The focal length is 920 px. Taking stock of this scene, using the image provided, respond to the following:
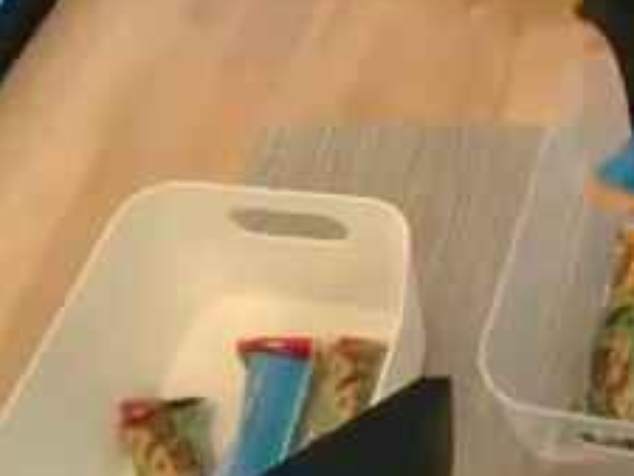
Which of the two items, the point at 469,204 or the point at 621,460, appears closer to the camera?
the point at 621,460

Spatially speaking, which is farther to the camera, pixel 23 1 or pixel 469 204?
pixel 23 1

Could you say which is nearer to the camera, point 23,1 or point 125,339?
point 125,339

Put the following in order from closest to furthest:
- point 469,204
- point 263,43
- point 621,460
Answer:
point 621,460 → point 469,204 → point 263,43

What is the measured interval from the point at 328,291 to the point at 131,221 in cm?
9.8

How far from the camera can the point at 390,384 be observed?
39.5 centimetres

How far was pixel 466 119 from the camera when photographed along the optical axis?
548 millimetres

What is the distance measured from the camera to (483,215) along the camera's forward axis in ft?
1.64

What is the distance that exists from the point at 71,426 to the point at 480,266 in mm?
205

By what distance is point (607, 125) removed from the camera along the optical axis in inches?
18.11

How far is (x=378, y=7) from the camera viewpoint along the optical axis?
63.7 centimetres

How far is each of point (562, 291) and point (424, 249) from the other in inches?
3.19

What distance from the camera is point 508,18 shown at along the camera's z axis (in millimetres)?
597

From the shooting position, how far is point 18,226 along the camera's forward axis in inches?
22.94

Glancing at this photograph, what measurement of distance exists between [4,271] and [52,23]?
0.22 m

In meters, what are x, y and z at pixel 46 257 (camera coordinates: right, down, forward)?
(-0.145, 0.011, 0.560)

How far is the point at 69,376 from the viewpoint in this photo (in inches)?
16.69

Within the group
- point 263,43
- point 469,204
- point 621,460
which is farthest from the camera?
point 263,43

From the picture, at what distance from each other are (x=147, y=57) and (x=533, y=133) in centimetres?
27.4

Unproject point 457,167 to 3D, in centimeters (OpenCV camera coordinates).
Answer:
(8.2, -4.1, 52.6)

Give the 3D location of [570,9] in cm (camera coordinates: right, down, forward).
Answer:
(16.7, -15.2, 58.9)

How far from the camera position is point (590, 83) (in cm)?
44.1

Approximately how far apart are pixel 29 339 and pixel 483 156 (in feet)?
0.86
